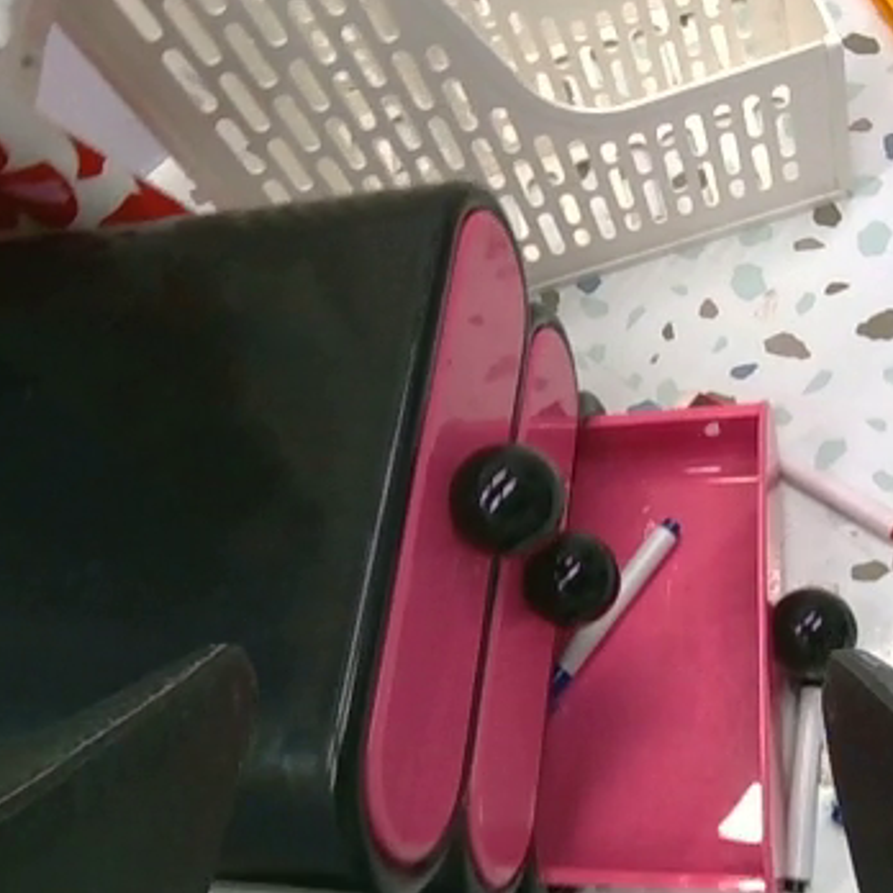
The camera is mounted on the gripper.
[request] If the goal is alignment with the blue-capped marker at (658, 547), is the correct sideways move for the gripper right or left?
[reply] Right.
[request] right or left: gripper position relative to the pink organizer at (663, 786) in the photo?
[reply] Left.
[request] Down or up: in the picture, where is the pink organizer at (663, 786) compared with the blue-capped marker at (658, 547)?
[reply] Down.
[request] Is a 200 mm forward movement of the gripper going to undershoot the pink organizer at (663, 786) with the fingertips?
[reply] Nope.
